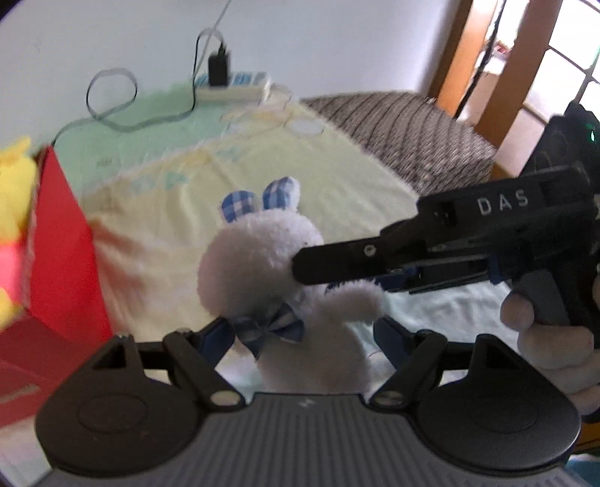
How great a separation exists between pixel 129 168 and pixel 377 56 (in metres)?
0.888

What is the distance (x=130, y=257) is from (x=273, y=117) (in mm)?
337

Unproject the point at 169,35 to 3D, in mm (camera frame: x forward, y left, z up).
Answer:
(413, 305, 465)

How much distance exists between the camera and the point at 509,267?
10.5cm

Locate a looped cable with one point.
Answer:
[113,101]

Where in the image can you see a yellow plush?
(11, 195)

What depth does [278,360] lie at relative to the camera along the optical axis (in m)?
0.136

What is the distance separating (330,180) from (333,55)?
617 mm

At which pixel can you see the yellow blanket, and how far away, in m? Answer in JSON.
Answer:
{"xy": [169, 210], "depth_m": 0.300}

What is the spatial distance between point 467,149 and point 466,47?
0.649m

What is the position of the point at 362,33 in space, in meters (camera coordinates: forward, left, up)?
(0.689, -0.170, 0.695)

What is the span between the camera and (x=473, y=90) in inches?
46.00

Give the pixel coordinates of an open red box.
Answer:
(64, 255)

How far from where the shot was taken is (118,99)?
17.53 inches

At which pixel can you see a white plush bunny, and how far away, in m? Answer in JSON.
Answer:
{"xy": [263, 262], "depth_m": 0.132}

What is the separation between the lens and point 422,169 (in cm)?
64.3

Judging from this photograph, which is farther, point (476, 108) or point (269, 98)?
point (476, 108)

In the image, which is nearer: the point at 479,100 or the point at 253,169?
the point at 253,169

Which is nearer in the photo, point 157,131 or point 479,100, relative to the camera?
point 157,131

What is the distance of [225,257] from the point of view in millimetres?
135

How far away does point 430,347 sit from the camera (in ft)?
0.279

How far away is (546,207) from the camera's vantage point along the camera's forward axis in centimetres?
6.8

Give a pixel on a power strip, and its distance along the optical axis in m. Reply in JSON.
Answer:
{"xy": [233, 84], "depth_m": 0.456}
